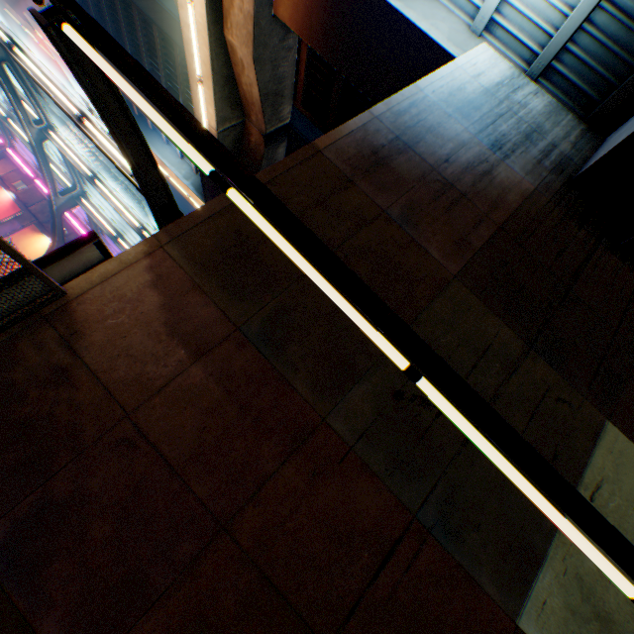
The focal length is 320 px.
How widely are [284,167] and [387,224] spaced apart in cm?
186

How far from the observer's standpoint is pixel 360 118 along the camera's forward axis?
5785 mm

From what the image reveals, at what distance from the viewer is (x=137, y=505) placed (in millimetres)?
3129

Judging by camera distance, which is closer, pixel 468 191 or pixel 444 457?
pixel 444 457

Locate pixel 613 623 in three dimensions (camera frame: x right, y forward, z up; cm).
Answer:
(343, 367, -355)

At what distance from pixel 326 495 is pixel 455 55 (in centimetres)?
932

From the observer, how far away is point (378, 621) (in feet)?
10.5

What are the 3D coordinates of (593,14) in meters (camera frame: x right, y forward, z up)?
(5.69, 6.51, 6.22)

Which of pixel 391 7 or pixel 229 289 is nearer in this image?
pixel 229 289

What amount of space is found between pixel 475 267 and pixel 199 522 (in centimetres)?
507

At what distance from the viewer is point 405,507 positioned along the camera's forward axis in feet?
11.9

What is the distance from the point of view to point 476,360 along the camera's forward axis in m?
4.52

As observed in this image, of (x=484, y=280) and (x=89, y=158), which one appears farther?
(x=89, y=158)

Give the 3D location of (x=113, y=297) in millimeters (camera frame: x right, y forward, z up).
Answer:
(-2423, 3773, 230)

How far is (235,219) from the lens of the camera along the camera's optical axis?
4496mm

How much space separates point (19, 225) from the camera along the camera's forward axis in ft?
51.5

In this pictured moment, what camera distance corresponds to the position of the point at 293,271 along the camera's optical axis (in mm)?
4398

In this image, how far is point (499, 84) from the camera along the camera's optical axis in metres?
7.15

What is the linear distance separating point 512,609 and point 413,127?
7284 mm

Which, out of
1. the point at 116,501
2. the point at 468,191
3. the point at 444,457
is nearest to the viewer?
the point at 116,501

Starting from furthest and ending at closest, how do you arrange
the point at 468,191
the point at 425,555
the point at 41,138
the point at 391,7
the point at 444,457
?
the point at 41,138 → the point at 391,7 → the point at 468,191 → the point at 444,457 → the point at 425,555

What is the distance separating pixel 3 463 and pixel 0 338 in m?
1.28

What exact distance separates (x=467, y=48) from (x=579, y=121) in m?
3.11
